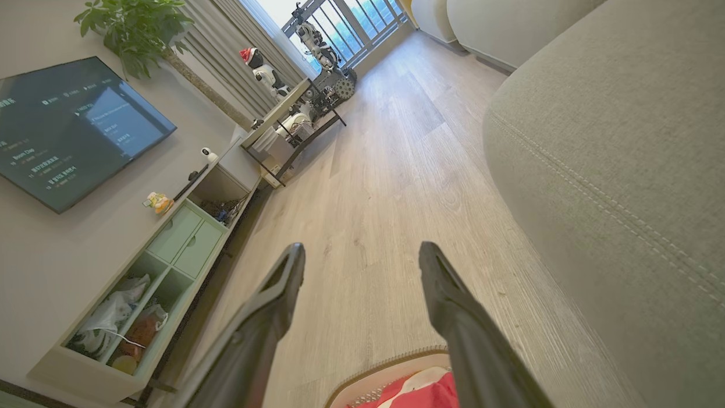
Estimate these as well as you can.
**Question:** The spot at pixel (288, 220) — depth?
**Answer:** 1.8 m

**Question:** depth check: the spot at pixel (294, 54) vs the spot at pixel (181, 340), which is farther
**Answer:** the spot at pixel (294, 54)

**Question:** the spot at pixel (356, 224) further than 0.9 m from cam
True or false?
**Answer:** true

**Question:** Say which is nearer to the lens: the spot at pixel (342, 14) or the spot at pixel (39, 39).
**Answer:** the spot at pixel (39, 39)

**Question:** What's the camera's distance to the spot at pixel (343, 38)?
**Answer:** 3.5 m

